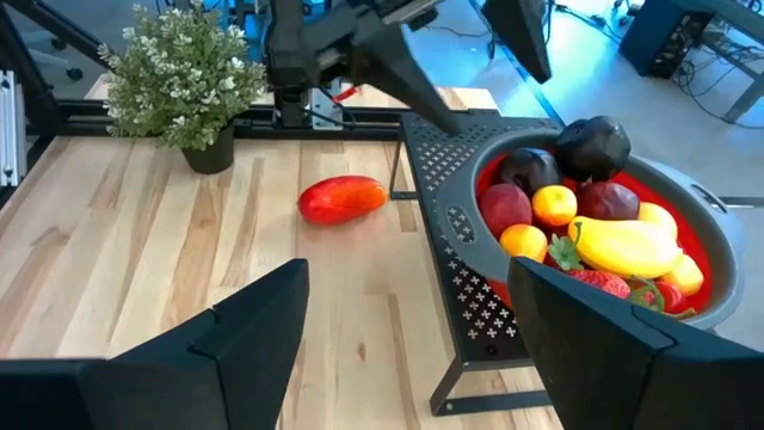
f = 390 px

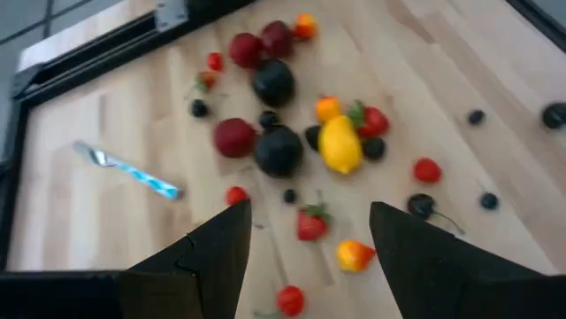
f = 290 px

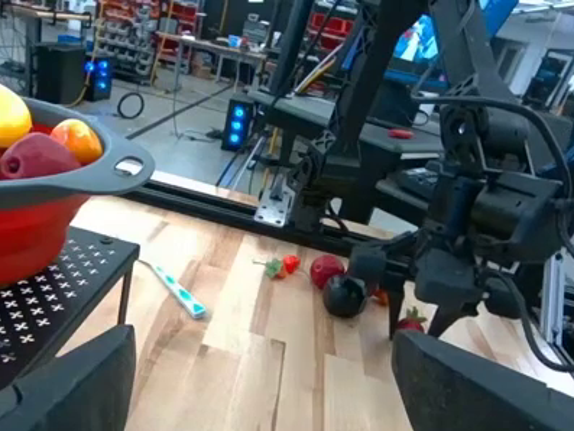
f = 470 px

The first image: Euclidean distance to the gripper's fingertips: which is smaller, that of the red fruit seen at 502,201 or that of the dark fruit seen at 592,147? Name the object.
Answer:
the red fruit
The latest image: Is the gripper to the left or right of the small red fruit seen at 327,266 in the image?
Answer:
left
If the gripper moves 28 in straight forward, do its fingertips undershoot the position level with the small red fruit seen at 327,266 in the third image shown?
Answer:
no
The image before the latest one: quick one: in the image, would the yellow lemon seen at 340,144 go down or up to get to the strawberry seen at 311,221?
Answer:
down
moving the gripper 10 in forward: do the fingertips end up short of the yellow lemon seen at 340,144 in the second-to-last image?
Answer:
no
